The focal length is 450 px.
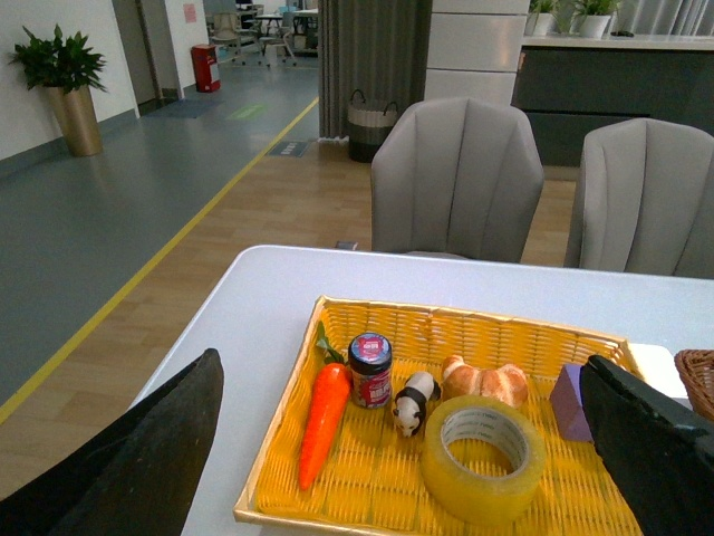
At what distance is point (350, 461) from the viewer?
45.0 centimetres

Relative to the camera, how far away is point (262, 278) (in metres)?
0.768

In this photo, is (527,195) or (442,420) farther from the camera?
(527,195)

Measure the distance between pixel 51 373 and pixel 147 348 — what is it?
31.5 cm

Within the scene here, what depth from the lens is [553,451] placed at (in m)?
0.465

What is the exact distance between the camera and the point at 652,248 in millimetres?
1000

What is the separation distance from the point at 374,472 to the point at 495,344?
0.226 m

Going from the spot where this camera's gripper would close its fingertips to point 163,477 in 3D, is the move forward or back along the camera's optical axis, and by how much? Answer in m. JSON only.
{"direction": "back", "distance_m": 0.026}

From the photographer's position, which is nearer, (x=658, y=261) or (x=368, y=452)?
(x=368, y=452)

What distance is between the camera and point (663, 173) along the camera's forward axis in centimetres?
95.8

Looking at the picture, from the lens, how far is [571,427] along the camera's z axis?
464mm

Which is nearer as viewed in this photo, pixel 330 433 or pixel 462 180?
pixel 330 433

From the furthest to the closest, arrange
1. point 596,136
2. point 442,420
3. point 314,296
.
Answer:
point 596,136, point 314,296, point 442,420

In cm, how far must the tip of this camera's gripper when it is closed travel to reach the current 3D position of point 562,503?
41.5

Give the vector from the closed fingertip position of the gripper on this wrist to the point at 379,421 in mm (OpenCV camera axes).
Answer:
(17, 142, 391)

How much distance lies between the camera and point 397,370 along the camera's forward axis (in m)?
0.556

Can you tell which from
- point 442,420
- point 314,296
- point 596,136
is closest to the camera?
point 442,420

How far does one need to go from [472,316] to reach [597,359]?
0.473 m

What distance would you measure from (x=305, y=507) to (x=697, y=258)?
102.9 cm

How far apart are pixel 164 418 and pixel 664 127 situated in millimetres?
1172

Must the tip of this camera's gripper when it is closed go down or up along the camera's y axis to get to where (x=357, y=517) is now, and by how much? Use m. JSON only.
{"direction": "down", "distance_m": 0.199}

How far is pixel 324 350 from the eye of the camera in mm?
537

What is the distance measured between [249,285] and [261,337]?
0.142 meters

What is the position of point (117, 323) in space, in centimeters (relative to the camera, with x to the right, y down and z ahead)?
(-95.1, 19.6, 176.5)

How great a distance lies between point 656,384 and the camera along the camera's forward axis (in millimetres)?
555

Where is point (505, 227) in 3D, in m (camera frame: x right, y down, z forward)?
(0.348, -0.109, 1.033)

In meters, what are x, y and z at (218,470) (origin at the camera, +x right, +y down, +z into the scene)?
(-0.142, 0.202, 0.454)
